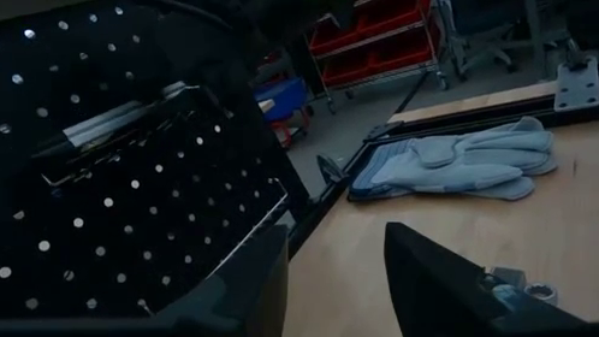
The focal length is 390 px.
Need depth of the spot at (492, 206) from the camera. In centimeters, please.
42.5 cm.
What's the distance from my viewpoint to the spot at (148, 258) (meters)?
0.383 m.
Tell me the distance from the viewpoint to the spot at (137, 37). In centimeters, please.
42.4 cm.
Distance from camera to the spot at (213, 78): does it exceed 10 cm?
Yes.
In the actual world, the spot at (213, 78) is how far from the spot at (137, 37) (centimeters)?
19.3 cm.
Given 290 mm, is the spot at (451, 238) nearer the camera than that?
No.
